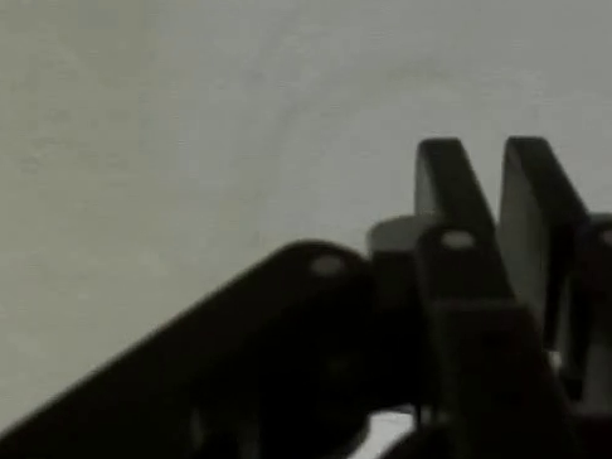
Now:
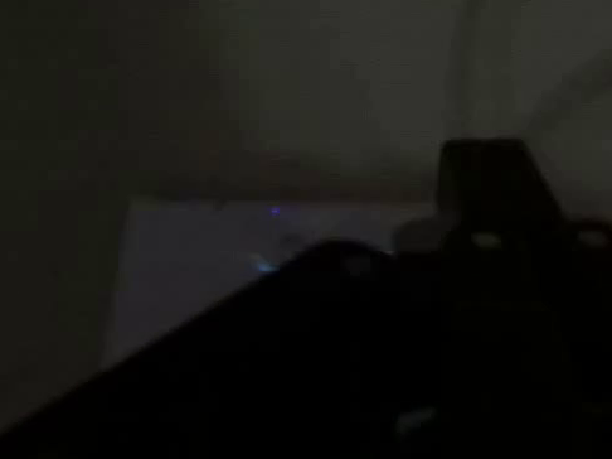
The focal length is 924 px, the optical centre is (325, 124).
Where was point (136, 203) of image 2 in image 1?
hidden
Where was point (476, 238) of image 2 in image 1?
on the gripper
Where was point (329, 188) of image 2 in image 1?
hidden
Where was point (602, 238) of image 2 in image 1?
on the gripper
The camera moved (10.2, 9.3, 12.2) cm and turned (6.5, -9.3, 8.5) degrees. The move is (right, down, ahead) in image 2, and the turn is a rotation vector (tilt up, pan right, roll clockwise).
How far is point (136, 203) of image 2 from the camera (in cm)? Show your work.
In image 1: hidden, so can't triangulate
Estimated depth ≈ 22.2 cm
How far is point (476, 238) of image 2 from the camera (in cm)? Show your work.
In image 1: it moves with the camera, so can't triangulate
Estimated depth ≈ 12.9 cm
